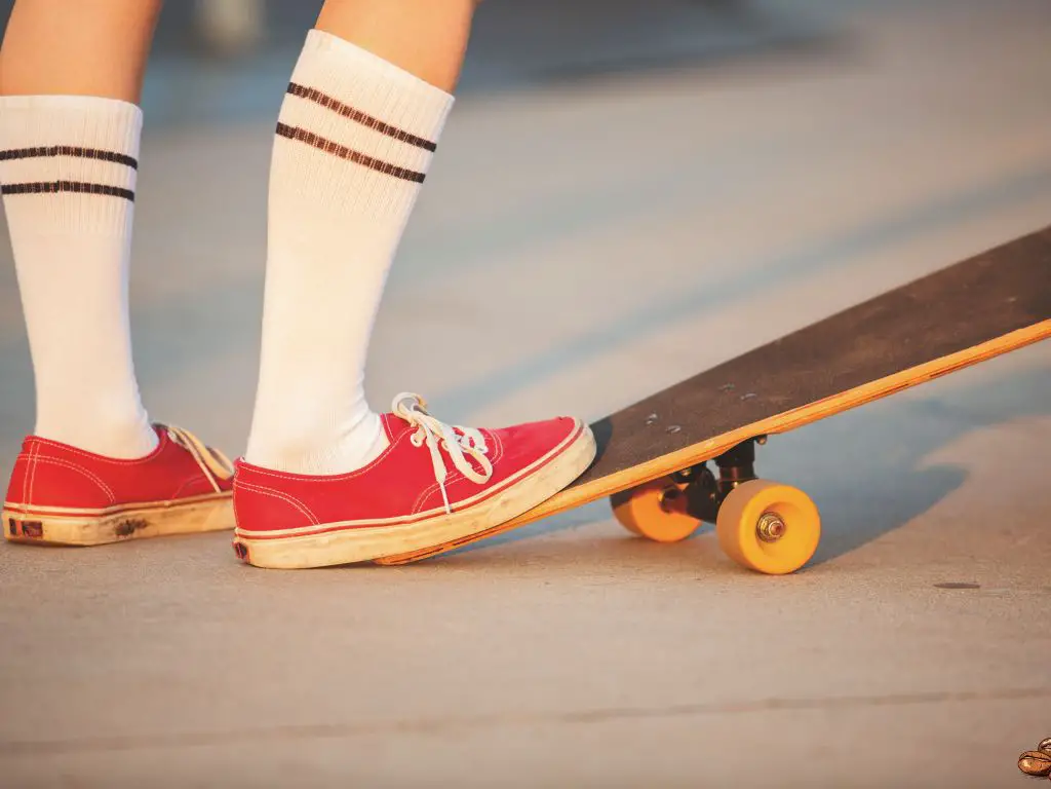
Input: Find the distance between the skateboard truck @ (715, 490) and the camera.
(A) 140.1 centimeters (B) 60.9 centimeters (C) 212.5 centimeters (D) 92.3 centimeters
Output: A
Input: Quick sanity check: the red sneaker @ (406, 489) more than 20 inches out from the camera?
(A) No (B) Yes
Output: B
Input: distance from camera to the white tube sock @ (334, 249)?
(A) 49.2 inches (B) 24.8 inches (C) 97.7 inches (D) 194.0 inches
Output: A
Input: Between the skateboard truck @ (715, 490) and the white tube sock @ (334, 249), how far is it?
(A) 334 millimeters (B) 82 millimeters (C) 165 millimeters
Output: A
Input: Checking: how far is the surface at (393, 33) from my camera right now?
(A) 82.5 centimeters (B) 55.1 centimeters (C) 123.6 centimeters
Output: C
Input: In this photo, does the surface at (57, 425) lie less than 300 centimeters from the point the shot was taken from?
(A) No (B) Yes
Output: B
